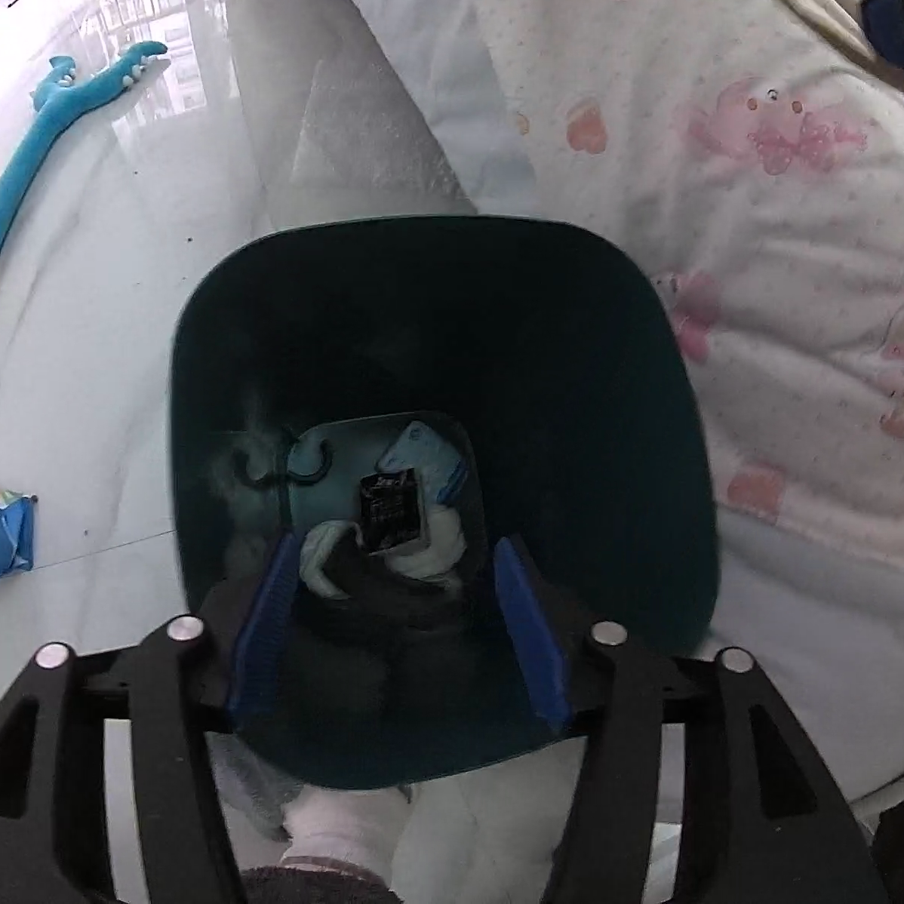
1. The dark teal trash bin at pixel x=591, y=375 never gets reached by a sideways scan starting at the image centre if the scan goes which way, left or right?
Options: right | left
left
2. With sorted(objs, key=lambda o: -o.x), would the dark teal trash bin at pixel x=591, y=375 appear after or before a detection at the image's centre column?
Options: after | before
before
